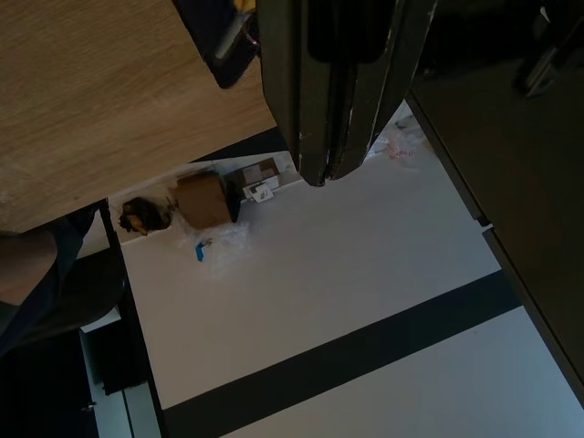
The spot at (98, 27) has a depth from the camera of 24.9 cm.
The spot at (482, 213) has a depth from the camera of 109.0 cm.
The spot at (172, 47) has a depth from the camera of 28.6 cm.
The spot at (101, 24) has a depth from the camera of 24.8 cm.
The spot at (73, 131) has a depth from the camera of 32.9 cm.
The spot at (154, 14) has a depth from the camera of 25.6 cm.
